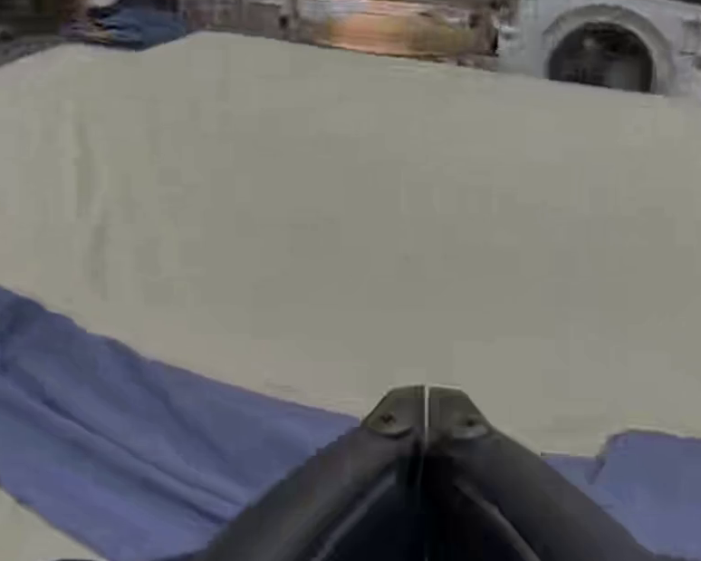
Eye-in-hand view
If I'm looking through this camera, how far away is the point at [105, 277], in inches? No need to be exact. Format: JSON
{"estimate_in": 17}

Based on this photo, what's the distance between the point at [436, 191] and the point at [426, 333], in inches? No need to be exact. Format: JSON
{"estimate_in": 9}

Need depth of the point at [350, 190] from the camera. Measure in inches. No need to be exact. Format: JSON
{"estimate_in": 22}

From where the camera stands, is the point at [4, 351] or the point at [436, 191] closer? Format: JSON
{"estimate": "point at [4, 351]"}

